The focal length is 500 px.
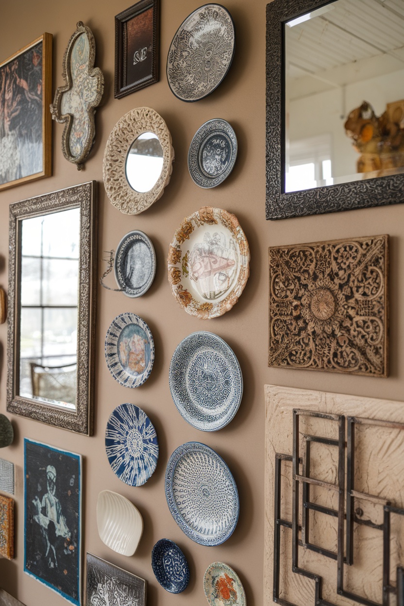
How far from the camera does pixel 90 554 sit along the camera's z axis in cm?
177

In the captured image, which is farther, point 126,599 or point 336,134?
point 126,599

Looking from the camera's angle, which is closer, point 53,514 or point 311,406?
point 311,406

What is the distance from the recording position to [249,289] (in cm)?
135

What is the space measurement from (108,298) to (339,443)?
98cm

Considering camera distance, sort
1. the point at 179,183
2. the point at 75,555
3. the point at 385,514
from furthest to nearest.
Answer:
the point at 75,555 → the point at 179,183 → the point at 385,514

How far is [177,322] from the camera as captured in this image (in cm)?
154

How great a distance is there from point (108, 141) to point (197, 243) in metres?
0.55

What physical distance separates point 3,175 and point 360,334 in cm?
187

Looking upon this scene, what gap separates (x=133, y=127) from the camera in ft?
5.45

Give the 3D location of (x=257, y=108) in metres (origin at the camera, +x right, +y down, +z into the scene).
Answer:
(0.15, -0.53, 1.35)

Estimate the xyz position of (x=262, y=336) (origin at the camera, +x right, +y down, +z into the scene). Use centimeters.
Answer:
(16, 9, 132)

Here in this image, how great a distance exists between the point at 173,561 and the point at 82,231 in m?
1.15

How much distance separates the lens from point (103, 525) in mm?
1727

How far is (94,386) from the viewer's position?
1821 mm

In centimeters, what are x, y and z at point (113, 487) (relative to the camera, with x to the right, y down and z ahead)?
(-31, 64, 174)

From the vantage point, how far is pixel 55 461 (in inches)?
77.2

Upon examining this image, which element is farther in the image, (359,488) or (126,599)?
(126,599)

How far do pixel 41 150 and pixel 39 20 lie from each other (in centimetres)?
59

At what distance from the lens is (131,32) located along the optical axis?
1.71 m

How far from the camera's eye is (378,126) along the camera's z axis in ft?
3.57

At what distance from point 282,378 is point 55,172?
1324 mm

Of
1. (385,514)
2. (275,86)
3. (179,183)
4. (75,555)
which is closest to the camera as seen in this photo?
(385,514)
